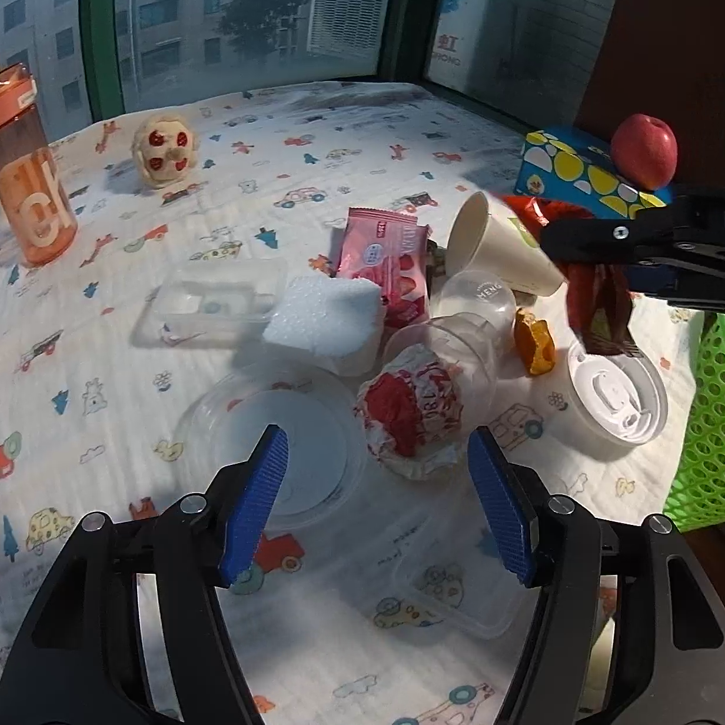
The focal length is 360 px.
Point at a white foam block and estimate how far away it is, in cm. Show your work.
Pixel: (328, 322)
Edge pixels: (279, 301), (380, 337)
Size in the image = √((380 − 279)² + (337 − 301)²) = 107 px
True size ≈ 6.5 cm
Distance = focal length × true size / size in the image = 360 × 6.5 / 107 = 21.9 cm
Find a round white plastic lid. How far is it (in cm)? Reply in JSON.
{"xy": [622, 394], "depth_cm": 22.2}
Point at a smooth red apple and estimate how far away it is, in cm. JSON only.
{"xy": [645, 142], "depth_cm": 24.9}
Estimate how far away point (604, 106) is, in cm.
35.9
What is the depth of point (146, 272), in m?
0.26
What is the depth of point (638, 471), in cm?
19.0
